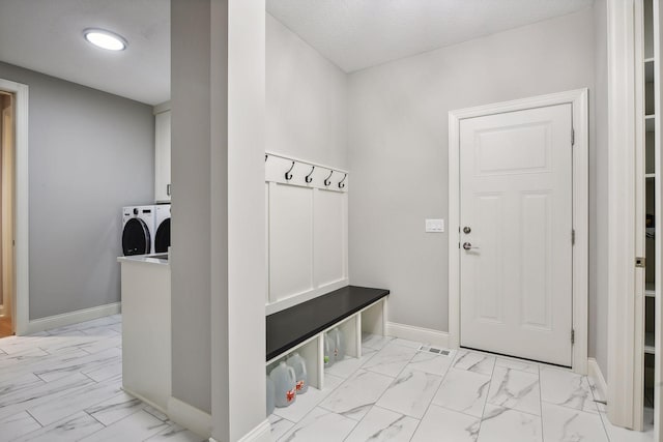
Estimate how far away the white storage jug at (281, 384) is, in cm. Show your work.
Edge pixels: (280, 362), (288, 406)
Physical span ≈ 26.4 cm
Apparent span = √((288 - 280)² + (406 - 362)²) = 45 px
Focal length ≈ 330 px
Depth = focal length × physical span / apparent span = 330 × 26.4 / 45 = 193.6 cm
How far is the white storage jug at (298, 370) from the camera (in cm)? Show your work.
Edge pixels: (292, 353), (305, 392)
Physical span ≈ 25.9 cm
Apparent span = √((305 - 292)² + (392 - 353)²) = 41 px
Depth = focal length × physical span / apparent span = 330 × 25.9 / 41 = 208.5 cm
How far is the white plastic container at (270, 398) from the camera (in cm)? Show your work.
Edge pixels: (268, 375), (268, 416)
Physical span ≈ 23.2 cm
Apparent span = 416 - 375 = 41 px
Depth = focal length × physical span / apparent span = 330 × 23.2 / 41 = 186.7 cm
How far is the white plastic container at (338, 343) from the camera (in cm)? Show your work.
Edge pixels: (335, 327), (341, 360)
Physical span ≈ 25.5 cm
Apparent span = √((341 - 335)² + (360 - 327)²) = 34 px
Depth = focal length × physical span / apparent span = 330 × 25.5 / 34 = 247.5 cm
